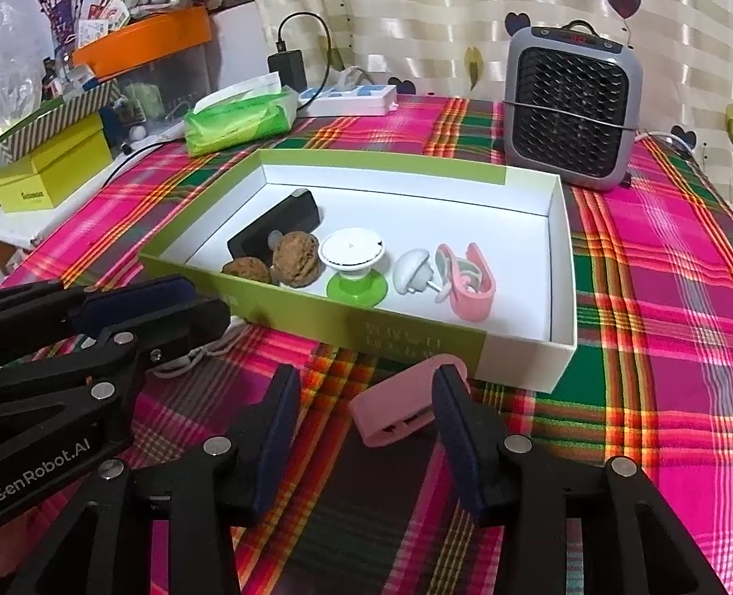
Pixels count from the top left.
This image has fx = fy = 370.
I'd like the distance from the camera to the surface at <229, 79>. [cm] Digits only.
62.3
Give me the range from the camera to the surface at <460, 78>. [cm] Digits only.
48.6
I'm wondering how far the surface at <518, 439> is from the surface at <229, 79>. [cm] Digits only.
79.1
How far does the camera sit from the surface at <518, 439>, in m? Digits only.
0.080
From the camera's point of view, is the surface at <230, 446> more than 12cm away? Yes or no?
no
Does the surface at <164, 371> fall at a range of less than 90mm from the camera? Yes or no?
no
